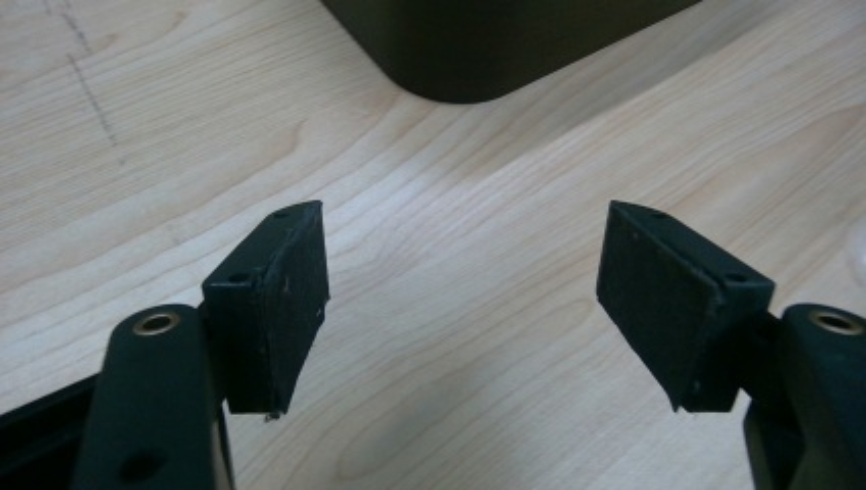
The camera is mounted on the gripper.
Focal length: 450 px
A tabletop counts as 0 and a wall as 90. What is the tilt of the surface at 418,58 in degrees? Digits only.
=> 90
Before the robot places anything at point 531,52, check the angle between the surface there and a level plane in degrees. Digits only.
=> 88
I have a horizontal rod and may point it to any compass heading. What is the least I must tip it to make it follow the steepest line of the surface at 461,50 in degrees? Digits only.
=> 89
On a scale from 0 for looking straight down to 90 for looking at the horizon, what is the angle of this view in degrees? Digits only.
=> 27
